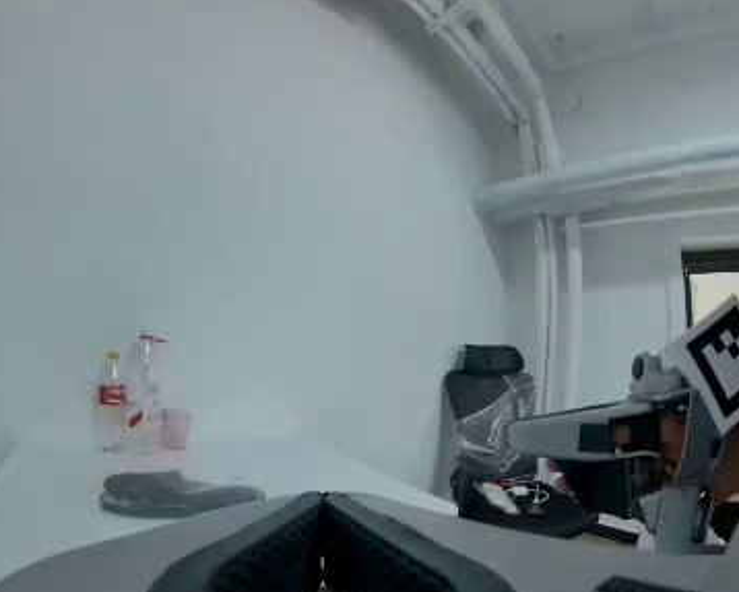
| nearer to lens (the bagged shoe located at 178,494 / the surface at 209,372) | bagged shoe located at 178,494 |
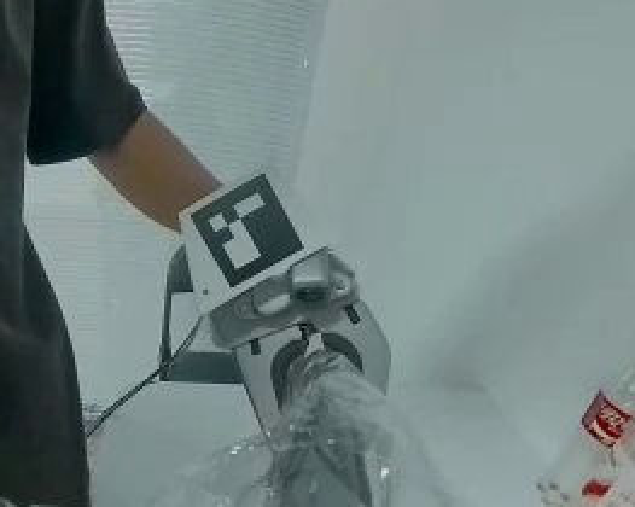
| nearer to lens (the surface at 334,358 / the surface at 457,363) | surface at 334,358 |
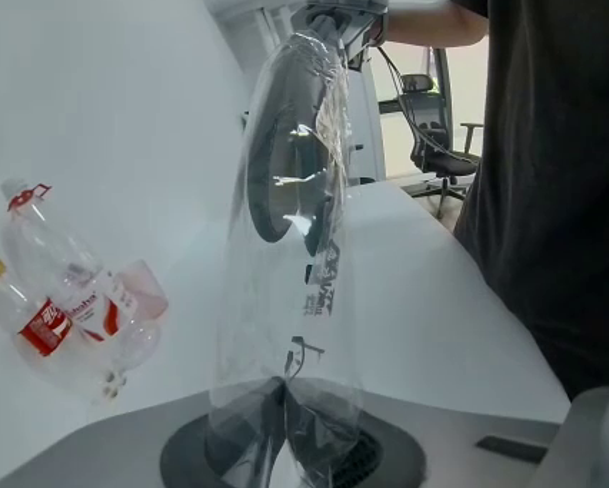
| nearer to lens (the surface at 378,203 / the surface at 109,271) | surface at 109,271 |
